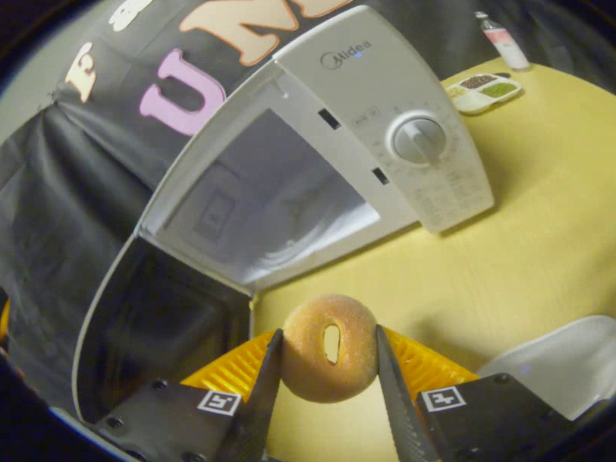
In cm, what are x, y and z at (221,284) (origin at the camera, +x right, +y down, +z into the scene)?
(-15.3, 10.6, 39.7)

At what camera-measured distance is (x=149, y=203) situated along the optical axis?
0.275m

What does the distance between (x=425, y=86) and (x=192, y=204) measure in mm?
369

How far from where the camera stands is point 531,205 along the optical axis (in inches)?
6.73

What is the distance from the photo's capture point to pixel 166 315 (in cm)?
29.0

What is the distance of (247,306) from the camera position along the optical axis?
406mm

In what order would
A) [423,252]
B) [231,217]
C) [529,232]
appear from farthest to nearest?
[231,217], [423,252], [529,232]

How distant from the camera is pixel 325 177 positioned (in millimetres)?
387

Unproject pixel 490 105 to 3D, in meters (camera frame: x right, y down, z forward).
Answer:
(0.301, -0.244, 0.270)

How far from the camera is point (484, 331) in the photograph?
15.1 centimetres

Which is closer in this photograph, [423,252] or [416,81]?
[416,81]

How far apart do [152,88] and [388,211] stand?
2.537 ft

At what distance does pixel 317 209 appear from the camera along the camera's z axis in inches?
13.77

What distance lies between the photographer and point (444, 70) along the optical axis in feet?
1.327

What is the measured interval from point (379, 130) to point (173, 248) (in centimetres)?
35.2

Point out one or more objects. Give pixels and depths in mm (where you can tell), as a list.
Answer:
- table (523, 241): 164 mm
- sugared donut (328, 347)
- open microwave (310, 174): 404 mm
- white plate (560, 363)

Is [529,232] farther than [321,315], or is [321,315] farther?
[529,232]

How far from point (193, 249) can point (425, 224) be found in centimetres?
34.0
